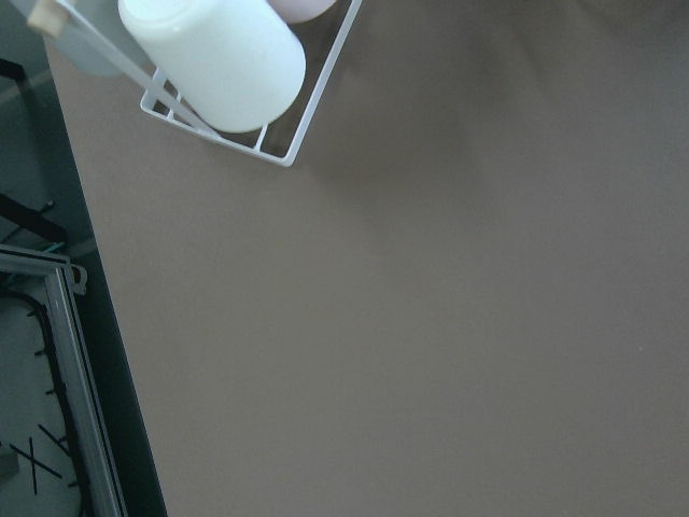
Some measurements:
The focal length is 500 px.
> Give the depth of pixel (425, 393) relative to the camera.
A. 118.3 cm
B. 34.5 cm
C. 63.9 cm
B
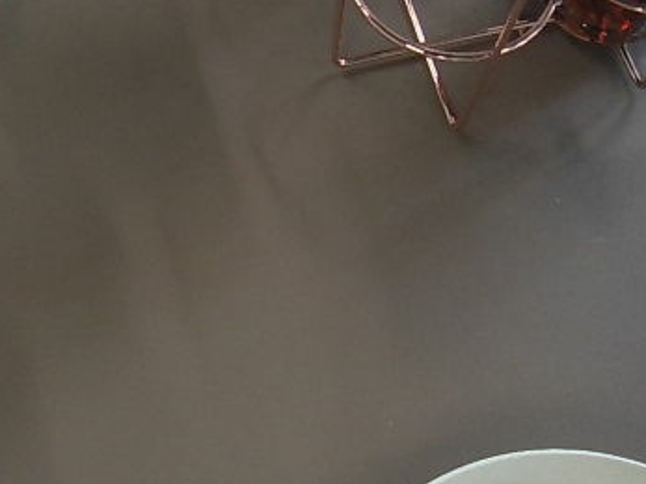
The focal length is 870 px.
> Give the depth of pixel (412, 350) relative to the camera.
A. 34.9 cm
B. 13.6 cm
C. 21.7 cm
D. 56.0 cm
A
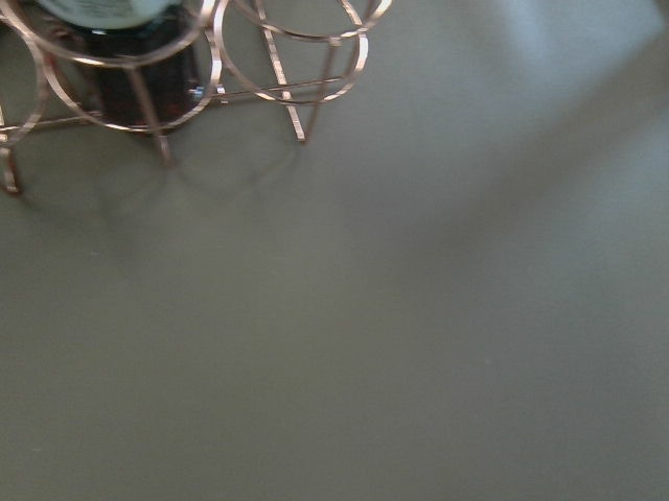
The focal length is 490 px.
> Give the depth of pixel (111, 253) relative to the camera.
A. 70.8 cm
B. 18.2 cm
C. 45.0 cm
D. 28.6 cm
D
